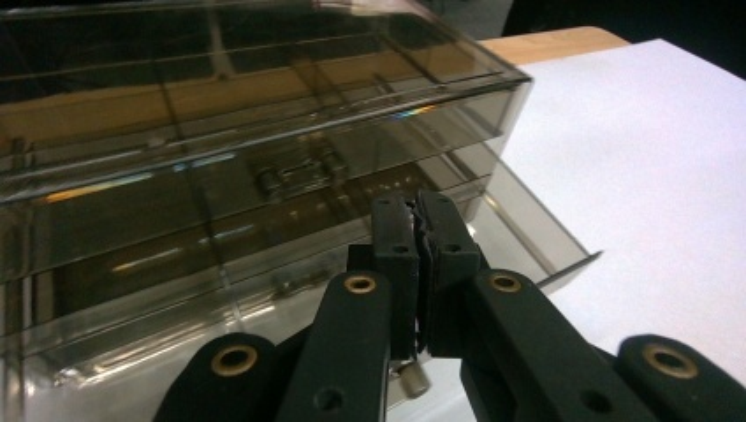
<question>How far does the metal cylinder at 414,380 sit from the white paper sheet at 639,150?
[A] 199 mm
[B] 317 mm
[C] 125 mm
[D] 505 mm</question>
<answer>B</answer>
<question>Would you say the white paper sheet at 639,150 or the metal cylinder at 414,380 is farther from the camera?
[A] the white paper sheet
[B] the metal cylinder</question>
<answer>A</answer>
